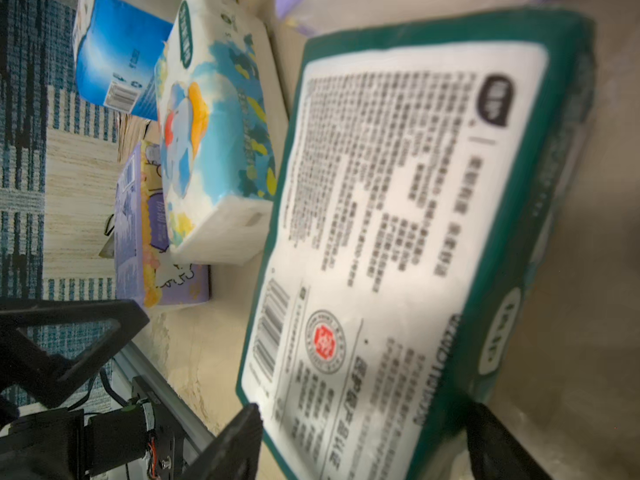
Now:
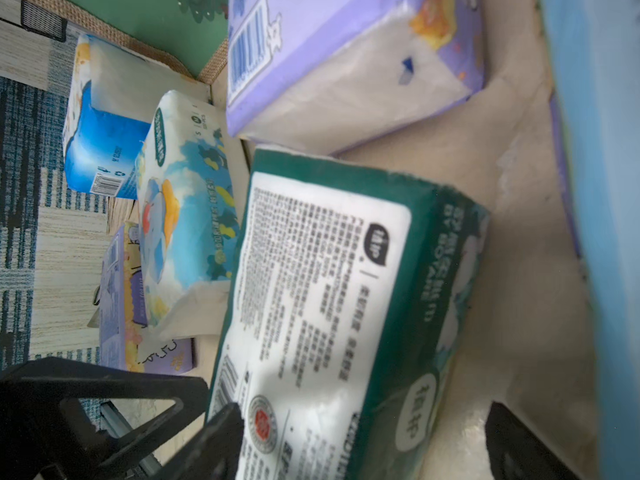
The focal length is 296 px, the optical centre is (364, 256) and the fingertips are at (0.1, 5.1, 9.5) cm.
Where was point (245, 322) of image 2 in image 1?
[296, 238]
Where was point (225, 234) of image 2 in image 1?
[257, 150]
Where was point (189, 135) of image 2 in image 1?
[218, 35]
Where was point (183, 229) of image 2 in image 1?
[213, 137]
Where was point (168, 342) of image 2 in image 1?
[186, 269]
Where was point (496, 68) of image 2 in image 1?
out of view
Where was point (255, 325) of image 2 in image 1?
[313, 235]
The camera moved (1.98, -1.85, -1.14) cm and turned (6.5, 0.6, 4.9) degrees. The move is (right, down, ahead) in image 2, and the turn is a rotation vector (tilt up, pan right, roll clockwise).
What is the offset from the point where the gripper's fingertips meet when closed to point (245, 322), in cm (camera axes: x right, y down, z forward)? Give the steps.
Same point in image 1: (296, 238)
Lens distortion: small, but non-square pixels can throw off triangulation
Depth by eye ≈ 11.3 cm
Right of the camera = (x - centre x) × depth / focal length = (245 - 364) × 11.3 / 296 = -4.5 cm
Down from the camera = (y - centre y) × depth / focal length = (322 - 256) × 11.3 / 296 = 2.5 cm
Offset = (right, down, depth) - fingertips = (-4.5, 2.5, 11.3) - (0.1, 5.1, 9.5) = (-4.6, -2.6, 1.8) cm
Would closing now pinch that exact spot? no
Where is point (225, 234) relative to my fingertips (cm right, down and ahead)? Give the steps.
Same point in image 1: (257, 150)
Lens distortion: small, but non-square pixels can throw off triangulation
Depth by eye ≈ 18.5 cm
Right of the camera = (x - centre x) × depth / focal length = (225 - 364) × 18.5 / 296 = -8.7 cm
Down from the camera = (y - centre y) × depth / focal length = (234 - 256) × 18.5 / 296 = -1.4 cm
Offset = (right, down, depth) - fingertips = (-8.7, -1.4, 18.5) - (0.1, 5.1, 9.5) = (-8.8, -6.5, 9.0) cm
Would closing now pinch that exact spot? no
